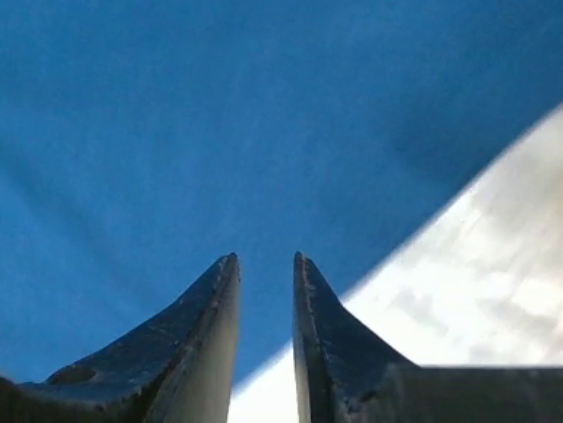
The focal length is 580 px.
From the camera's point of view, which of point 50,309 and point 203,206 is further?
point 50,309

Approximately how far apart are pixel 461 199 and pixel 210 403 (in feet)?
0.453

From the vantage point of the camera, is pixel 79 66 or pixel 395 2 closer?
pixel 395 2

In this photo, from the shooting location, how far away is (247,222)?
24.0cm

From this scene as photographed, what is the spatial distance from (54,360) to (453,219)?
22.3 centimetres

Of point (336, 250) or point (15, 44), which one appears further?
point (336, 250)

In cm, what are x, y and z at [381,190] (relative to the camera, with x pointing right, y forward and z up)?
(3.9, 22.2, 0.8)

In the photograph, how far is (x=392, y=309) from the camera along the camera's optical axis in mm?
258

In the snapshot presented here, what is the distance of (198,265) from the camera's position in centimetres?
25.8

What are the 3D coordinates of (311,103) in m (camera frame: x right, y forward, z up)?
(0.011, 0.204, 0.038)

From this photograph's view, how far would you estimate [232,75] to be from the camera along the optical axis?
0.662 feet

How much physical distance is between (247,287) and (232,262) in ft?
0.373

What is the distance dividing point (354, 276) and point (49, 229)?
137mm

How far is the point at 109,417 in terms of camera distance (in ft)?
0.180

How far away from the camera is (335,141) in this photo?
0.696 feet

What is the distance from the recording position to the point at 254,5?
0.610 ft

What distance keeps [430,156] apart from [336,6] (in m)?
0.065

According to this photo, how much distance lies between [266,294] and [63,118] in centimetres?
11.4

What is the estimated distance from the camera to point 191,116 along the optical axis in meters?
0.214

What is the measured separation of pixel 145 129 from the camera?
21.9 centimetres

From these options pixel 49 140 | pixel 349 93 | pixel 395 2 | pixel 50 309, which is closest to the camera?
pixel 395 2

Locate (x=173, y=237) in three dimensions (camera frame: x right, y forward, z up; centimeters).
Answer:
(-4.7, 25.0, -1.1)

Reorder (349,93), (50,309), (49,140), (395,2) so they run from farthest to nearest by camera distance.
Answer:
1. (50,309)
2. (49,140)
3. (349,93)
4. (395,2)
